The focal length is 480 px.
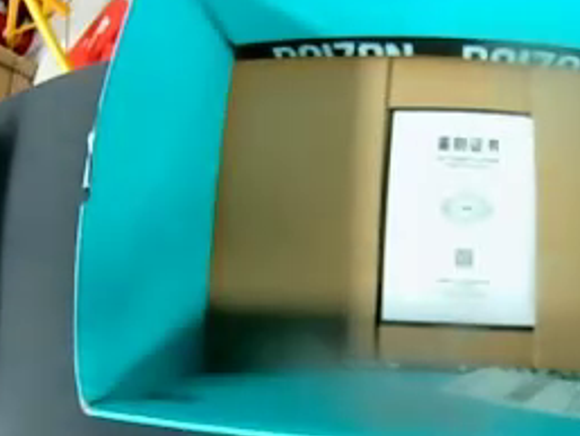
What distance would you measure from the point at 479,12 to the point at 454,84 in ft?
0.229

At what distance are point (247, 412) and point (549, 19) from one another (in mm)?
316

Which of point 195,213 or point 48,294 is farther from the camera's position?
point 48,294

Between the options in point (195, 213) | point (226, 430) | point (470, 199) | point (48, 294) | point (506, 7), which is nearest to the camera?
point (226, 430)

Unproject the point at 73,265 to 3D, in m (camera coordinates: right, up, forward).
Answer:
(-0.224, -0.034, 0.451)

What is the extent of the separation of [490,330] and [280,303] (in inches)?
6.22

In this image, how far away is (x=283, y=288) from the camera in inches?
14.33

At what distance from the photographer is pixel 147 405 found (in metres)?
0.243

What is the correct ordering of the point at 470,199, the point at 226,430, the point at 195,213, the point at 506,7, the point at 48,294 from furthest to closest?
the point at 48,294 → the point at 195,213 → the point at 470,199 → the point at 506,7 → the point at 226,430

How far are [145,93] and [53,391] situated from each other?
321 millimetres

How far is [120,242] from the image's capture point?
0.914 ft

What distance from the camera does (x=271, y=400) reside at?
249 millimetres

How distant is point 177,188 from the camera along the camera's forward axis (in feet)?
1.123

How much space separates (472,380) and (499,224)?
0.381ft

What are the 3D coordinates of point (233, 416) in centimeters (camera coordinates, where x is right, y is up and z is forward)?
(-3.2, -9.3, 22.0)

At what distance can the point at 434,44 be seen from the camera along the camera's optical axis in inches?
13.57

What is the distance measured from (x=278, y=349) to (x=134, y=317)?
12.1 cm

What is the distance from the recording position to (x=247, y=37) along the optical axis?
38.0cm

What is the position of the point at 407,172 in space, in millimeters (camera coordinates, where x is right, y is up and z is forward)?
(87, 35, 354)

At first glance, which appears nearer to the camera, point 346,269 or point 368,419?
point 368,419

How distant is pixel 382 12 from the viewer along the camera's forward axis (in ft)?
1.069

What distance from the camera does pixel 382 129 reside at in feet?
1.203

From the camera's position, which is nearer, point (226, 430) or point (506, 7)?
point (226, 430)
